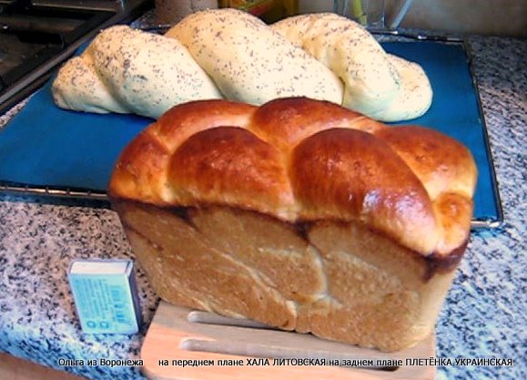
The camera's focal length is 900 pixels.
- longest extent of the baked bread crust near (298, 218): 229 millimetres
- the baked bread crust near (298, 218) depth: 562 millimetres
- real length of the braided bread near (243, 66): 315 millimetres
